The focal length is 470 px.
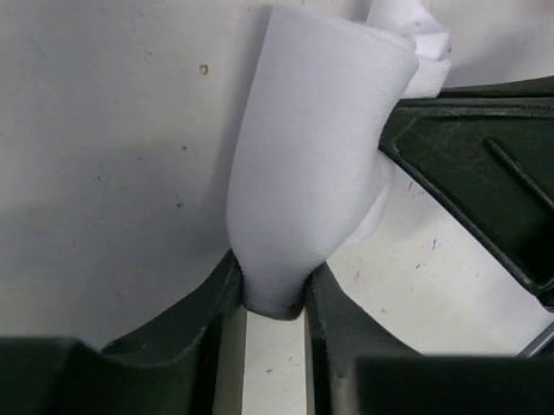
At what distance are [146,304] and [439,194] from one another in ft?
0.322

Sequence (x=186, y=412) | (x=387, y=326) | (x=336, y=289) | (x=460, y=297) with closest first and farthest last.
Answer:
(x=186, y=412)
(x=336, y=289)
(x=387, y=326)
(x=460, y=297)

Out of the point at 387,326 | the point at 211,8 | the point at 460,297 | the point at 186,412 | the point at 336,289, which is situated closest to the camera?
the point at 186,412

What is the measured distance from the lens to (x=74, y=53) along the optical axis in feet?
0.361

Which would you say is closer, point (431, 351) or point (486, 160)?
point (486, 160)

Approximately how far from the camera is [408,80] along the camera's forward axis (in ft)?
0.427

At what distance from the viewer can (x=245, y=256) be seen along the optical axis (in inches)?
5.45

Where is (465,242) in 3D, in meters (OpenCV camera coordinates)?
(0.113, 0.021, 0.276)

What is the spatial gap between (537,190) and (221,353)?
113mm

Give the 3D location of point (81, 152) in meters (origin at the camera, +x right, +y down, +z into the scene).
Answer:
(-0.049, -0.014, 0.119)

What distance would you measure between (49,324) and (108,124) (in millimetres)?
57

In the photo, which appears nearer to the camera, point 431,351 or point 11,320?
point 11,320

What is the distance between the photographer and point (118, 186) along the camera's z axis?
0.128m

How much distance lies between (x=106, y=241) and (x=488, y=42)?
0.195m

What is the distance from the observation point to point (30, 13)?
0.335 ft

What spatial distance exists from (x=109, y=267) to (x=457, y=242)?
8.08 inches

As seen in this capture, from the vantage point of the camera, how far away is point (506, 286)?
350 millimetres

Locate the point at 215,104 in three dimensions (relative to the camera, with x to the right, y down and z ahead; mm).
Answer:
(-18, -30, 138)

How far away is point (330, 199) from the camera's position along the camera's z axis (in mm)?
134

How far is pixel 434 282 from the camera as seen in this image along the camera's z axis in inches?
10.54

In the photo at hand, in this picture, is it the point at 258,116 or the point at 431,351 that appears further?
the point at 431,351

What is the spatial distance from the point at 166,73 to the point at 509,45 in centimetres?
19.0

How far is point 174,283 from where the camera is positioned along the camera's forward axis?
0.494 feet
